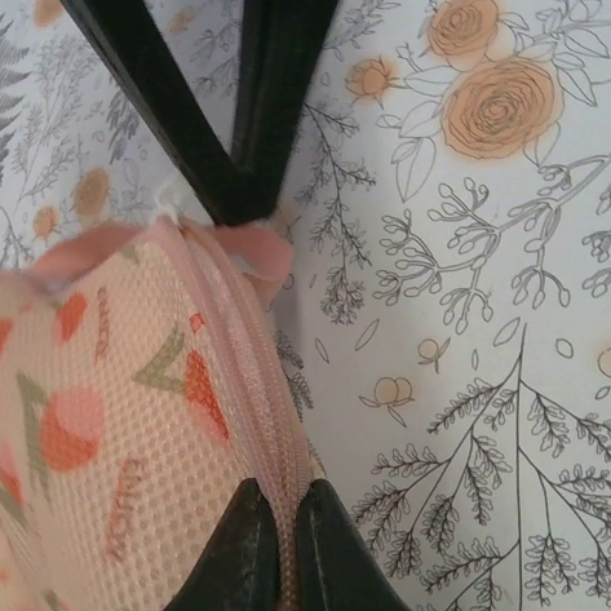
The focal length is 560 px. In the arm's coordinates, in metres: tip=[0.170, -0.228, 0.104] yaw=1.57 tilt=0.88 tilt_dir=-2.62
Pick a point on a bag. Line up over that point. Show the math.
Bag: pixel (92, 410)
Where the gripper would land: (449, 494)
Offset right in the picture ≈ -0.061 m
Offset up in the picture ≈ 0.022 m
Picture right, in the arm's axes = (cos(yaw), sin(yaw)) = (cos(1.57), sin(1.57)) = (0.001, 1.000)
Picture up, in the arm's axes = (-sin(yaw), cos(yaw)) = (-1.000, 0.001)
Move = offset right * picture right + offset up * picture up = -0.061 * (0.001, 1.000) + 0.022 * (-1.000, 0.001) = (-0.022, -0.061) m
Goal = tip + move = (0.170, -0.228) + (-0.022, -0.061) = (0.148, -0.289) m
Length of the move = sqrt((-0.022)^2 + (-0.061)^2) = 0.065 m
Lined up to begin with (within 0.02 m)? 0.065 >= 0.02, so no
